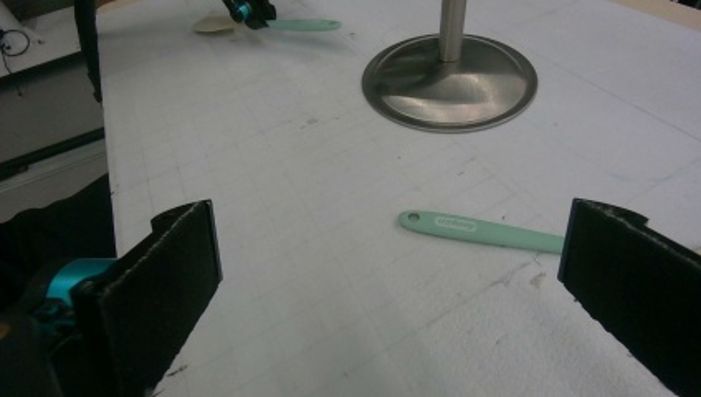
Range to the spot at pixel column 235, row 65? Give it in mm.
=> 370 millimeters
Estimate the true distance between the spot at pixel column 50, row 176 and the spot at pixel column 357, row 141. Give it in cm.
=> 144.6 centimeters
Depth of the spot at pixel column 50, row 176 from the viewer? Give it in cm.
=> 125.5 centimeters
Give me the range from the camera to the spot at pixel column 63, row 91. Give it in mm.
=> 1607 millimeters
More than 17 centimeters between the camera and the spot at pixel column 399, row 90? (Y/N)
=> Y
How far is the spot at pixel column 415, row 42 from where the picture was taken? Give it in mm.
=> 350 millimeters
